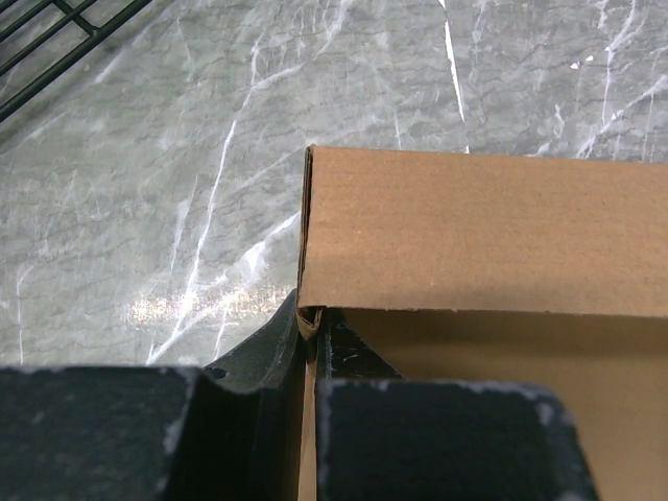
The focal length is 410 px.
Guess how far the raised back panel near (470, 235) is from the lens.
12.0 centimetres.

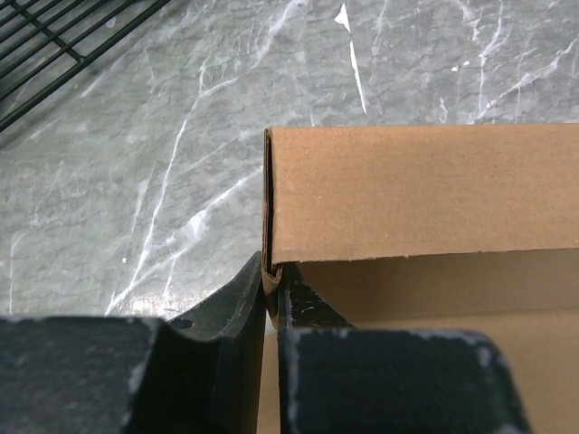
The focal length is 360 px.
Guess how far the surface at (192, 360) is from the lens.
4.3 centimetres.

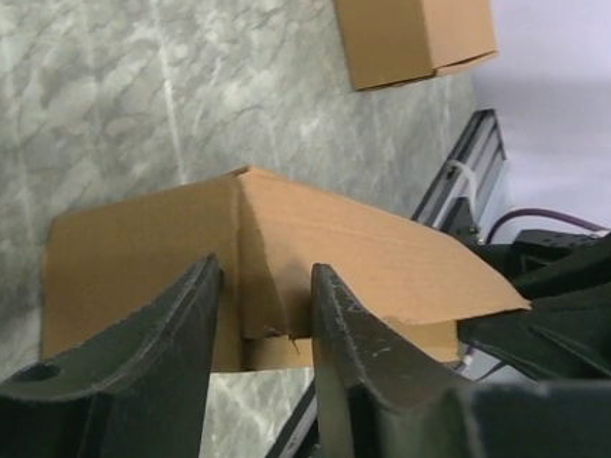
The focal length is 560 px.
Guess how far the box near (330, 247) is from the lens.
17.0 centimetres.

